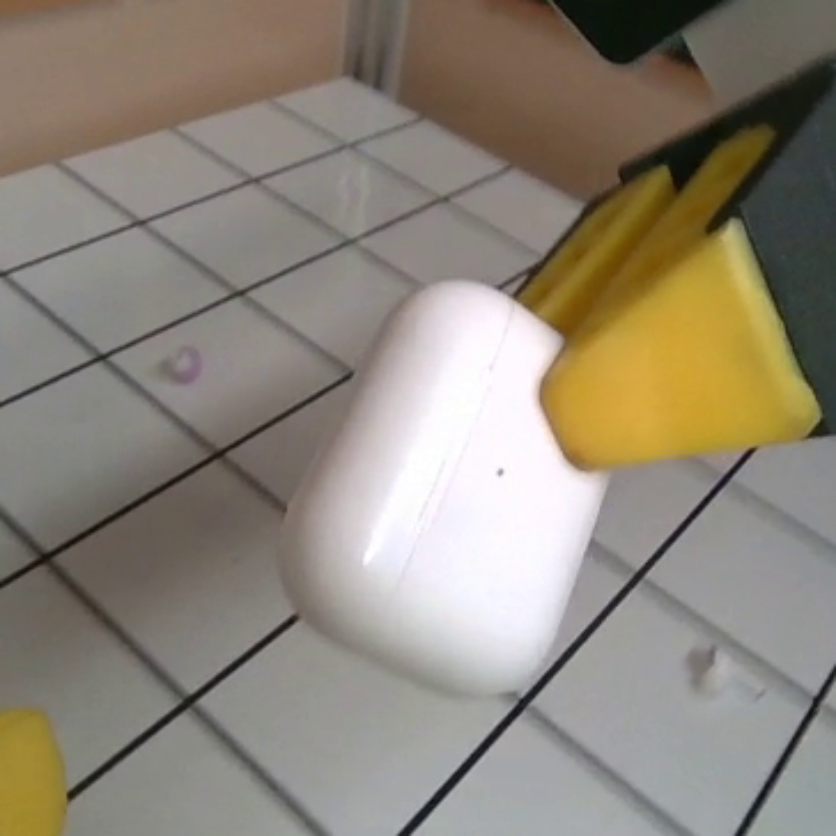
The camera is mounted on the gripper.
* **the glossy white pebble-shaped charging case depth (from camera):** 123 millimeters
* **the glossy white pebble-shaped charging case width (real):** 40 millimeters
